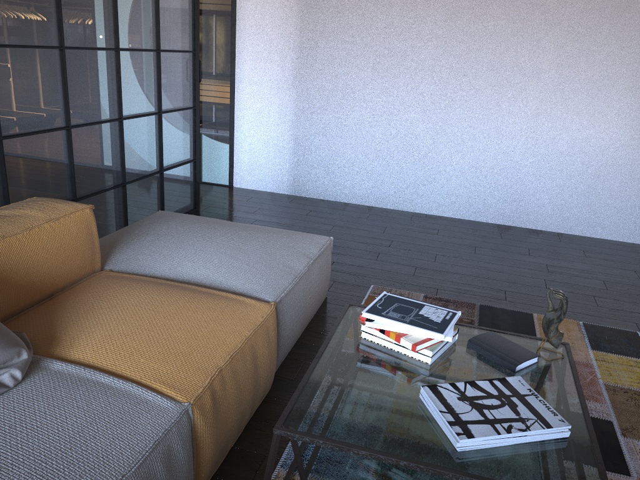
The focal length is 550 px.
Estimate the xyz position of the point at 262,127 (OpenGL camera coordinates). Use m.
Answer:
(-0.51, 1.03, -4.93)

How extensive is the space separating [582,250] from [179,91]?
10.1 feet

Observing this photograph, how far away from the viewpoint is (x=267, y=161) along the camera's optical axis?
16.4ft

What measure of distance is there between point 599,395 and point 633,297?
1294mm

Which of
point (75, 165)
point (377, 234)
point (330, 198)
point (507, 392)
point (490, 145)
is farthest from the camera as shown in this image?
point (330, 198)

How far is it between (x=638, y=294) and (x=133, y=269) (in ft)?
9.58

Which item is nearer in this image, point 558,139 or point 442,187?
point 558,139

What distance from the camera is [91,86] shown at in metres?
2.88

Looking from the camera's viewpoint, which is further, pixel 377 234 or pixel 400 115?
pixel 400 115

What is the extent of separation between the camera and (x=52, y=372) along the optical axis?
147cm

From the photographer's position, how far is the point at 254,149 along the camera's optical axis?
5010 mm

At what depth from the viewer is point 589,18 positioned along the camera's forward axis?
13.1 feet

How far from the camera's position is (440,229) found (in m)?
4.36

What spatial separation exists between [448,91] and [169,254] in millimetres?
2896

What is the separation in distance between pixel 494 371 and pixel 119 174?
8.00ft

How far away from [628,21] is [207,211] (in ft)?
11.1

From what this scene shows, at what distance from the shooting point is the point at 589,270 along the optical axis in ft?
12.2

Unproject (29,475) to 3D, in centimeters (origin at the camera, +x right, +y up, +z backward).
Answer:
(-60, -48, -114)

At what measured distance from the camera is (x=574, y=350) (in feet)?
8.61

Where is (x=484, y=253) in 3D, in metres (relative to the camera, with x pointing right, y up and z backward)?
(1.15, -0.07, -3.88)

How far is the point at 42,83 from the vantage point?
2.56 m

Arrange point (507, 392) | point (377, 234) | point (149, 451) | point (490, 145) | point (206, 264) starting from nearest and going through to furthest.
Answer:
1. point (149, 451)
2. point (507, 392)
3. point (206, 264)
4. point (377, 234)
5. point (490, 145)

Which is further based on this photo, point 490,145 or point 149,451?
point 490,145
